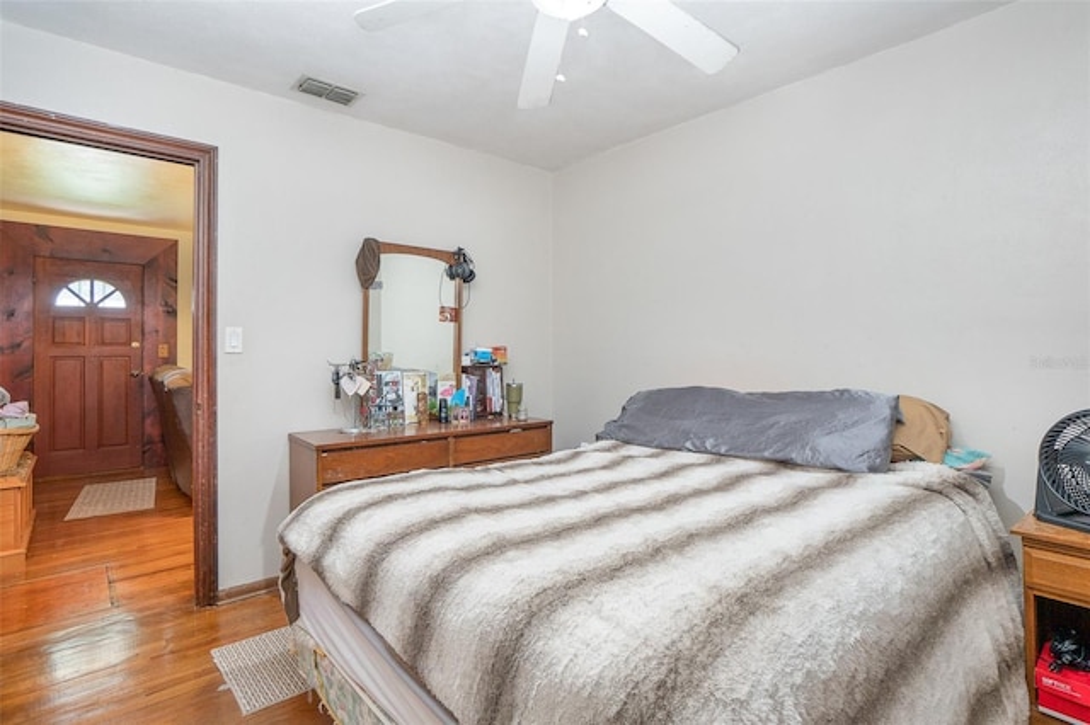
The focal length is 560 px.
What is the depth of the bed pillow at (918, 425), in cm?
210.4
